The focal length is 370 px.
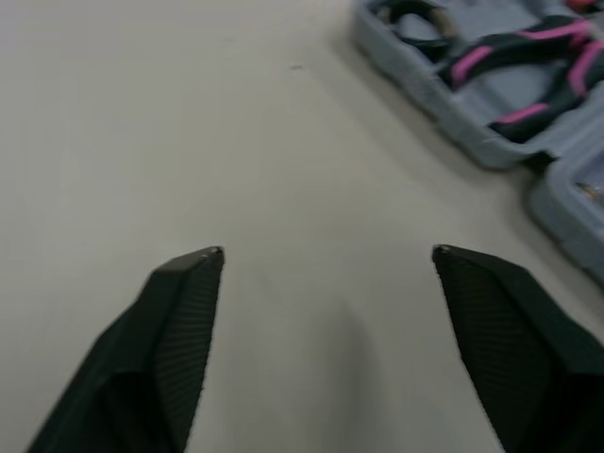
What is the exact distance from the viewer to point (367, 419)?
0.376 feet

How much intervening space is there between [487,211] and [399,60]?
0.293ft

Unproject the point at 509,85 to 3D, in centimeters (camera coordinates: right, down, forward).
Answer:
(10.4, -7.1, 18.4)

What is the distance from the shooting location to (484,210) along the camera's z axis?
0.16 meters

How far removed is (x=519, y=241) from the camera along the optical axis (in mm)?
156

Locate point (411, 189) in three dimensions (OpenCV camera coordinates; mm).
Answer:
(48, -17, 163)

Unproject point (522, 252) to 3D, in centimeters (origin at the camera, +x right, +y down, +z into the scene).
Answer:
(9.3, 1.0, 15.4)

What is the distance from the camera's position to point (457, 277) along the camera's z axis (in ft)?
0.29

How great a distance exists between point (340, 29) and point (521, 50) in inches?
3.77

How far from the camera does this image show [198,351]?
7.9 centimetres

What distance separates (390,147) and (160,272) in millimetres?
128

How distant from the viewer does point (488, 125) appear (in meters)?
0.17

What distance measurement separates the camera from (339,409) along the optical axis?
4.57 inches

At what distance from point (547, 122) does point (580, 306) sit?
0.09m

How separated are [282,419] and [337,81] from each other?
15.5cm

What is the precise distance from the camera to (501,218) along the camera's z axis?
0.524ft

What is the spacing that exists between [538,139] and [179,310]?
0.561ft

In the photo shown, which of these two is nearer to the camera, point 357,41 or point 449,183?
point 449,183

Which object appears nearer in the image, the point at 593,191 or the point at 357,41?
the point at 593,191

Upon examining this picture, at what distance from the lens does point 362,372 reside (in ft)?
0.40

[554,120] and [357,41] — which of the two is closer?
[554,120]
